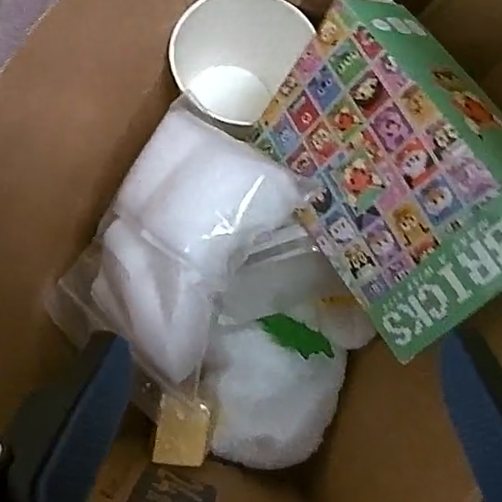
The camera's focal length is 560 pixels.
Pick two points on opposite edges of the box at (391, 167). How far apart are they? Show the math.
Physical span ≈ 8.5 cm
Edges: (308, 230), (486, 96)
Span in pixels = √((486 - 308)² + (230 - 96)²) = 223 px
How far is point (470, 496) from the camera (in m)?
0.143
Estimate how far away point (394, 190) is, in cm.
19.0
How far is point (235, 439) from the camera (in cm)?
23.5
